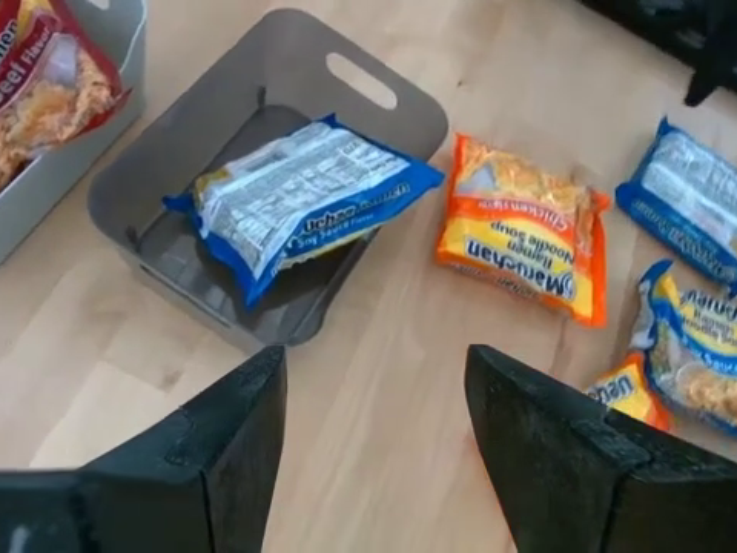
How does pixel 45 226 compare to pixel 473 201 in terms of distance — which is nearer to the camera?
pixel 45 226

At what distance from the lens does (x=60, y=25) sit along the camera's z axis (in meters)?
0.274

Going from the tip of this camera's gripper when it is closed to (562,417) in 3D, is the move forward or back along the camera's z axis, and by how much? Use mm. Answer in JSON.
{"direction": "back", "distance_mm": 37}

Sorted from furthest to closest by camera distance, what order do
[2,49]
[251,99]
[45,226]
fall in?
1. [251,99]
2. [45,226]
3. [2,49]

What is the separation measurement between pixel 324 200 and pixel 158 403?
0.156 m

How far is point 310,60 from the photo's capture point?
344mm

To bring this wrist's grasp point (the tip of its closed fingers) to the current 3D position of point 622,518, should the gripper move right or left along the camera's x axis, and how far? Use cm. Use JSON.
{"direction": "right", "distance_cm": 2.7}

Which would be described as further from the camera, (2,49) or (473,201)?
(473,201)

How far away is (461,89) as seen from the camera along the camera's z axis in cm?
44.7

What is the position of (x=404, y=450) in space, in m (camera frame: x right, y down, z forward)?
(0.023, 0.114, 0.325)

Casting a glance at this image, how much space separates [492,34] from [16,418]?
1.618 ft

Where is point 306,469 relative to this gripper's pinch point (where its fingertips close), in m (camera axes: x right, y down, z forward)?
(-0.042, 0.099, 0.193)

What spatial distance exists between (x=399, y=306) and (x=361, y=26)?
0.255m

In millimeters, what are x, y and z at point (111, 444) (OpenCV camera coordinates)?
(-148, 97, 276)

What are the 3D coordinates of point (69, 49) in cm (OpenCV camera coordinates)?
(-16.7, -12.7, 26.8)

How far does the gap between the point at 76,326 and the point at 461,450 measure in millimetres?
259

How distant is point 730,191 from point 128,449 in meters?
0.540

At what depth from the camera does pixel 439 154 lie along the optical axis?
41.7 cm

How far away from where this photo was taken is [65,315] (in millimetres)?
291

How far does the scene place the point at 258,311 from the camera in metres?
0.327

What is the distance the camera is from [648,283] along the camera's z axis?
0.414 meters

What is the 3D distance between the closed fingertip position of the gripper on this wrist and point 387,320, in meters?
0.243

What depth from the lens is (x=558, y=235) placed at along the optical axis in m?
0.380

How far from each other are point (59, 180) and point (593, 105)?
0.463 meters

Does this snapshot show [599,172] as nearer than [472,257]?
No

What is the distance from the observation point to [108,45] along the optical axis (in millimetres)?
322

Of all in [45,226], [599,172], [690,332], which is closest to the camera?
[45,226]
